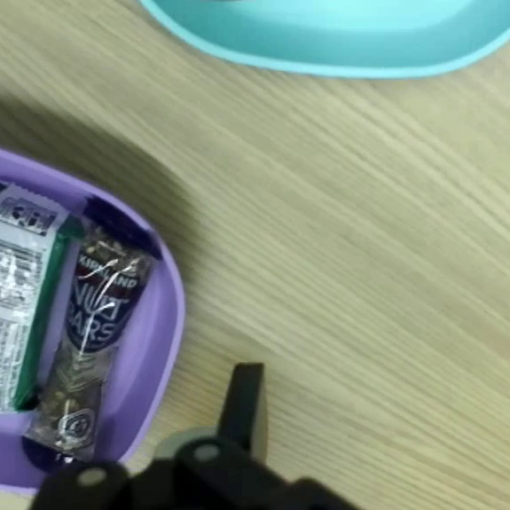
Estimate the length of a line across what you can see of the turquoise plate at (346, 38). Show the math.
Physical size ≈ 13.1 cm
Opposite edges: (183, 39), (508, 39)
Apparent size = 508 - 183 = 325 px
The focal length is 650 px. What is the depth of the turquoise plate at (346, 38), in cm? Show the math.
Depth = focal length · physical size / apparent size = 650 · 13.1 / 325 = 26.2 cm
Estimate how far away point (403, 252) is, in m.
0.338
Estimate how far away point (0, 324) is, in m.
0.305
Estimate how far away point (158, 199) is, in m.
0.315
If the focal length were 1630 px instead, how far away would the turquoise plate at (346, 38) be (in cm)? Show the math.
Depth = focal length · physical size / apparent size = 1630 · 13.1 / 325 = 65.7 cm
